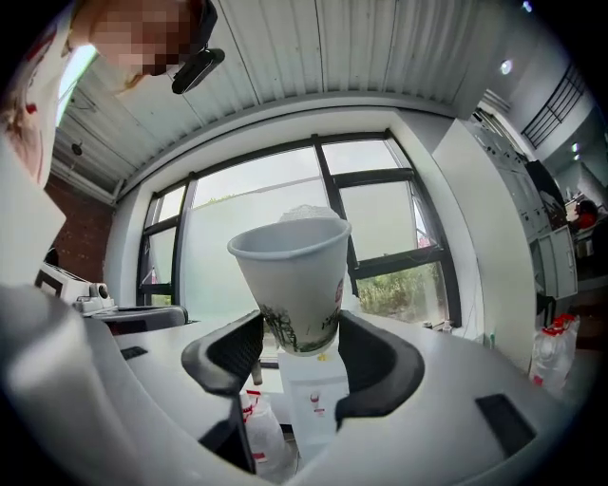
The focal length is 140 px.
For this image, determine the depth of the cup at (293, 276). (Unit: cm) 5.7 cm
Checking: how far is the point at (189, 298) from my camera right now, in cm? 121.4 cm
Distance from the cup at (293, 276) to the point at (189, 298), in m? 1.776 m
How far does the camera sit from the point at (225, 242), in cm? 131.4 cm
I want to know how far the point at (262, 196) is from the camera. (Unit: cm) 139.5 cm
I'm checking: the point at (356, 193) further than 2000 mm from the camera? no
